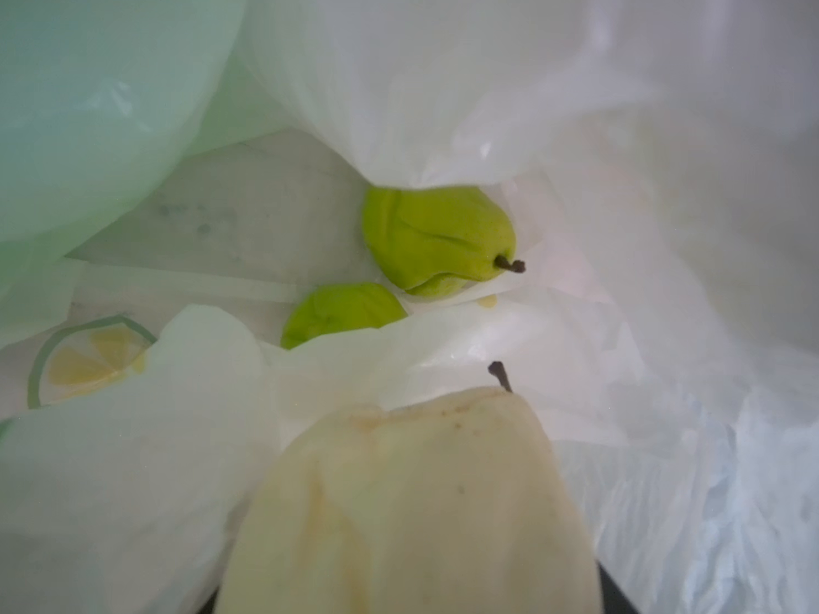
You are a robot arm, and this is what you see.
Centering the tool tip on the green pear at (439, 235) calls for a sideways translation of 12 millimeters to the right.
Measured in the wrist cam image, the green pear at (439, 235)'s vertical distance from the end effector's aim line is 34 millimeters up.
